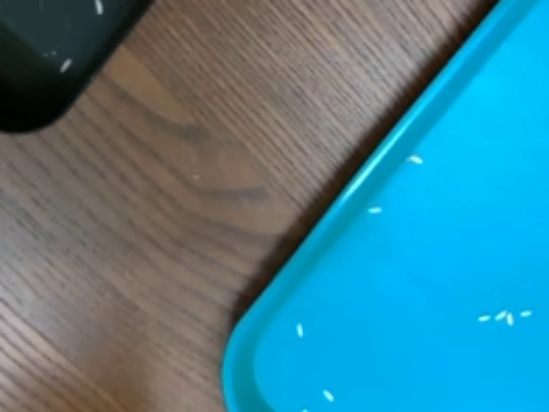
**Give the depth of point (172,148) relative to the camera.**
approximately 287 mm

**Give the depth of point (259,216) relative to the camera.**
approximately 297 mm

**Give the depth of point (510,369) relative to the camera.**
approximately 317 mm

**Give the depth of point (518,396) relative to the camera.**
approximately 320 mm

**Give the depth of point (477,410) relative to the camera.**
approximately 321 mm

